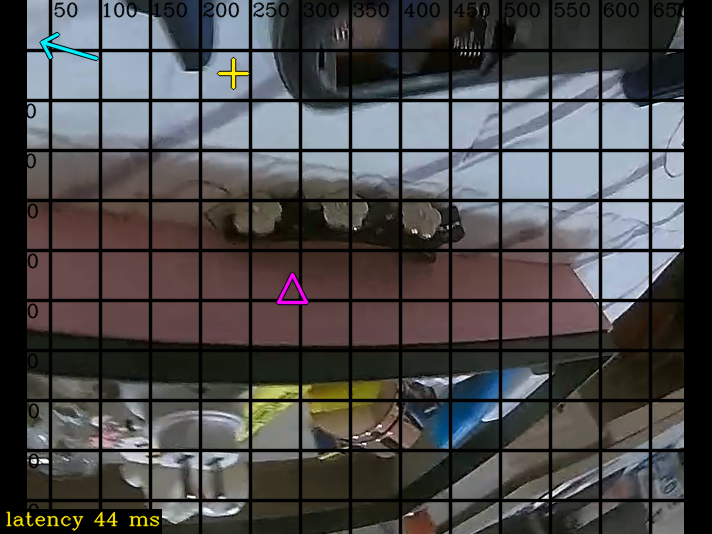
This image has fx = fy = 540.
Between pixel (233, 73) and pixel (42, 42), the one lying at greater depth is pixel (233, 73).
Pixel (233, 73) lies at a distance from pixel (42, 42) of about 2.0 inches.
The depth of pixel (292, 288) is 6.8 inches.
